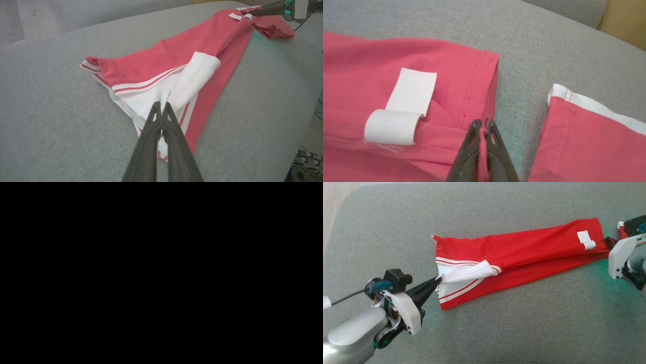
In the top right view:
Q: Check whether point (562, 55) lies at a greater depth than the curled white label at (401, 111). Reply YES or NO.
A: YES
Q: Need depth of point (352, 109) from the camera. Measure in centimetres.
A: 10.6cm
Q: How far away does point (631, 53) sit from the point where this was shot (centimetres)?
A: 25.1cm
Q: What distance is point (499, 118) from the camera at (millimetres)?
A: 144mm
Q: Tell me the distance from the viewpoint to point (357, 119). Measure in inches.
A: 3.5in
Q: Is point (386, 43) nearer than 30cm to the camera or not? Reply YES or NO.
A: YES
